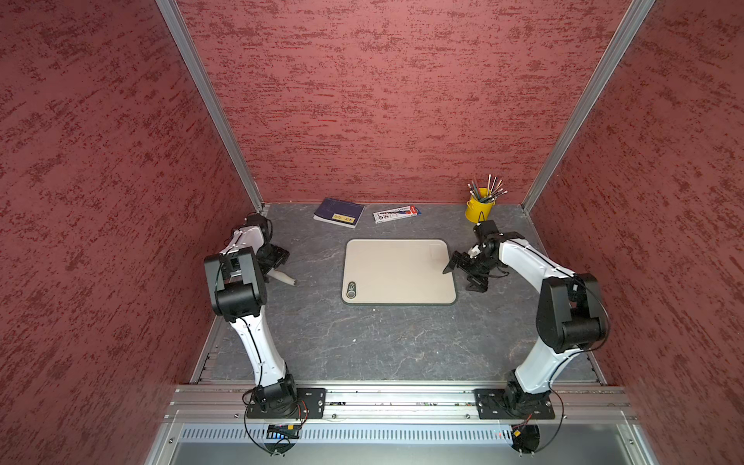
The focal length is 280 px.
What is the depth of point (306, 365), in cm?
81.9
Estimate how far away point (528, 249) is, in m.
0.627
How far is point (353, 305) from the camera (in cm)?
93.7
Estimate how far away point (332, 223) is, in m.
1.160
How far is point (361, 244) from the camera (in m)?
1.090
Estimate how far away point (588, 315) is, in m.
0.493
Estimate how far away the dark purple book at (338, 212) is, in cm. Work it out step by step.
Endpoints: (317, 207), (359, 217)
True span ≈ 18.9 cm
Span in pixels = √((359 − 317)² + (217 − 207)²) = 43 px
Distance from the camera = focal length × true span / span in pixels = 280 × 18.9 / 43 = 123.1 cm
